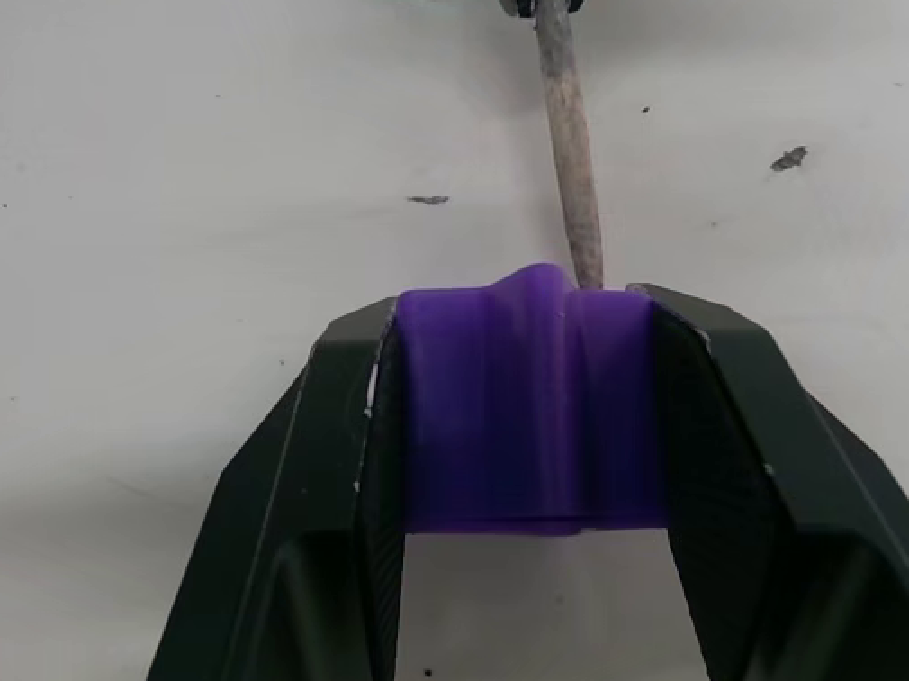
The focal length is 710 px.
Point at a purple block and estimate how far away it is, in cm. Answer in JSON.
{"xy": [530, 431], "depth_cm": 7.9}
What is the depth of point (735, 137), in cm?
11.7
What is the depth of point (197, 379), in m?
0.10
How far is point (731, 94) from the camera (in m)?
0.12
